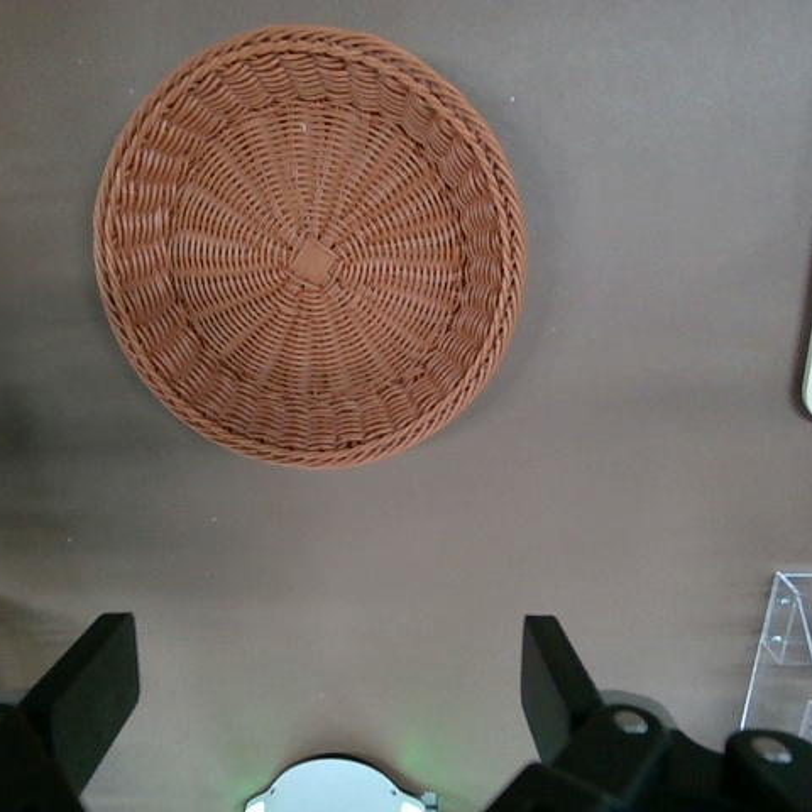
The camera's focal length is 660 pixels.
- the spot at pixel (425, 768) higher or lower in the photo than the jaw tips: lower
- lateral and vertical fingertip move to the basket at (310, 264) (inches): left 1.6, then up 4.2
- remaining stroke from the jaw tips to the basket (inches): 13.4
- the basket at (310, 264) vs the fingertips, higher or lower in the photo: higher
